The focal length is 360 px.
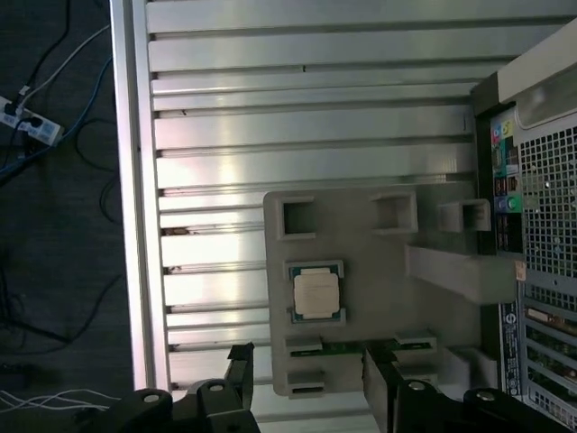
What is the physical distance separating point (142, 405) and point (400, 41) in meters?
0.39

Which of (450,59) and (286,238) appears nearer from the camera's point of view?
(286,238)

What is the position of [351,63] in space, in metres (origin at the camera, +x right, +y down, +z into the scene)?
(0.065, -0.163, 0.367)

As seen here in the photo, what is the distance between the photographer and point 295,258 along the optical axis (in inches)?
14.07

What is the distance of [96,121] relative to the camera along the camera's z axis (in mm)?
1159

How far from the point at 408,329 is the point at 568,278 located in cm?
14.7

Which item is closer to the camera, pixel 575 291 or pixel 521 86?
pixel 575 291

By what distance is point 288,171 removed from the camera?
36.4cm

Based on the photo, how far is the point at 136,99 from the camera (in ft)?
1.18

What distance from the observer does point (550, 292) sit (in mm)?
292

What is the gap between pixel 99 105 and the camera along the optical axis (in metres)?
1.16

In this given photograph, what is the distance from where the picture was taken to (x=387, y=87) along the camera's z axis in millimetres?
367

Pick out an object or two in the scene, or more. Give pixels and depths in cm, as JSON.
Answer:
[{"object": "tray", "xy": [361, 235], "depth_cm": 36.0}]

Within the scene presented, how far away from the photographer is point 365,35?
36.5 cm

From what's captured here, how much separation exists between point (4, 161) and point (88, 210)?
292 mm

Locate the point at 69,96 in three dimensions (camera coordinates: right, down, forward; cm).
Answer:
(-71.7, -41.0, 115.7)

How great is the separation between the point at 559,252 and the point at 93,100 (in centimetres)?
129.8

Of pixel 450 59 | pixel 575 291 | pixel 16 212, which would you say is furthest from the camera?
pixel 16 212
